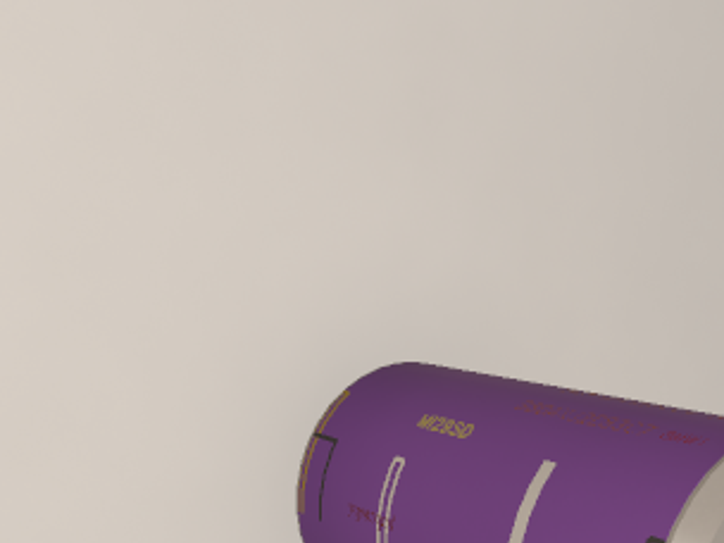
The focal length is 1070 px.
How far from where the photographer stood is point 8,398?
0.756ft

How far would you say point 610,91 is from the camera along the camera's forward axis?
32.8 centimetres

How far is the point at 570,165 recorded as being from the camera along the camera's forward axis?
320 millimetres

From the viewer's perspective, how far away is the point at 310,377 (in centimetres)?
27.3
